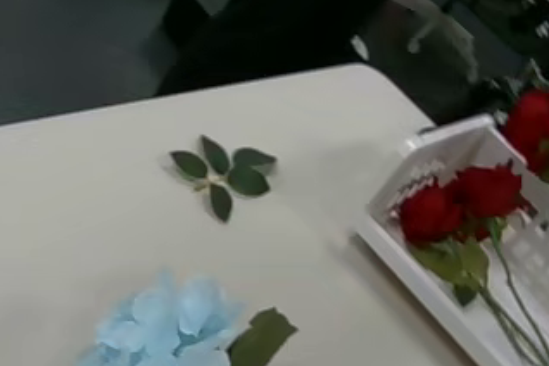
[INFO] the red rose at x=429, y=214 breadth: 7 centimetres
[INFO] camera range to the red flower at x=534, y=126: 83 centimetres
